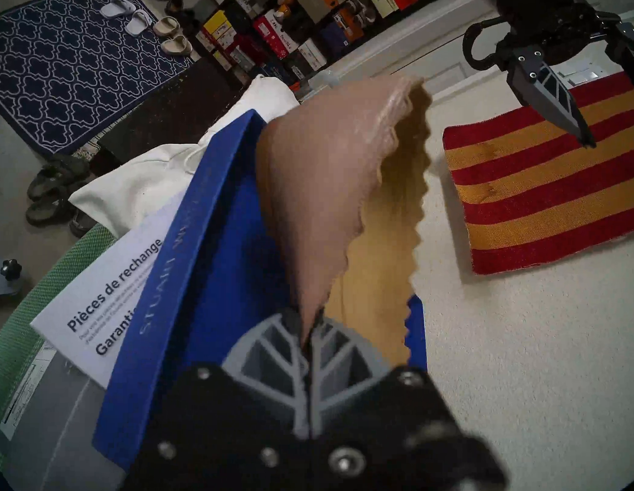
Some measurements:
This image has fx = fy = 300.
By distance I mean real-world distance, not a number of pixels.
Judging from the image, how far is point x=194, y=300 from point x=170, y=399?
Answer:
7.4 cm
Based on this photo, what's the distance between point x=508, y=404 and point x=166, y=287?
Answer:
36.8 cm
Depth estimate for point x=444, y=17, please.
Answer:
118.2 cm
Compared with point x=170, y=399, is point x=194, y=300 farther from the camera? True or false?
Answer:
True
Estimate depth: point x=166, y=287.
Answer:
10.5 cm
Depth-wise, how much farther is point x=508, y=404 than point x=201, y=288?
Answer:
15.8 cm
